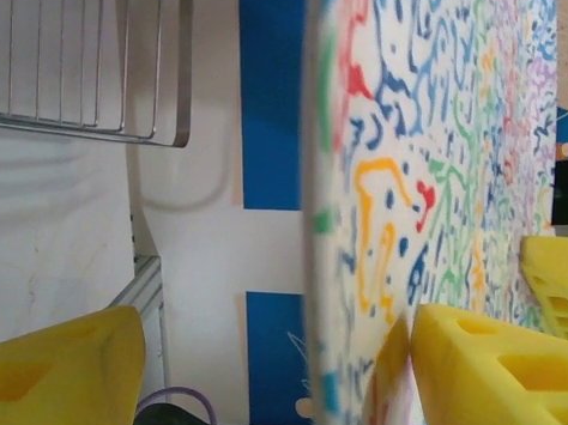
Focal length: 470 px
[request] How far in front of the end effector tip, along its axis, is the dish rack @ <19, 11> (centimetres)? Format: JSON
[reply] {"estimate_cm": 31.0}
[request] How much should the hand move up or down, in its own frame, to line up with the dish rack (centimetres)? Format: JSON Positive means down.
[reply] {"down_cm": -1.4}
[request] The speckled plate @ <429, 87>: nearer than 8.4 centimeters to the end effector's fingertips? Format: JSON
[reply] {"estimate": true}
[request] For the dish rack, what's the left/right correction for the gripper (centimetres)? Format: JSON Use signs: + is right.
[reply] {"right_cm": -20.0}
